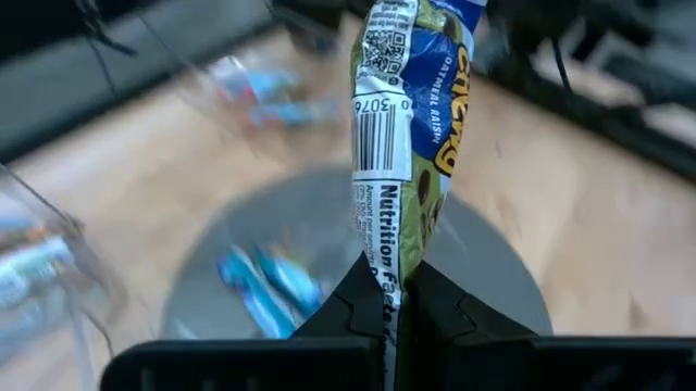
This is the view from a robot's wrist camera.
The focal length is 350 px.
how far away is the blue-and-green granola bar at [405, 129] from the camera in this shot
Answer:
83 mm
how far apart point [530, 280] and the blue-and-green granola bar at [405, 129]
Answer:
367 mm
How far is point [8, 247] away from point [148, 174]?
Answer:
141 mm
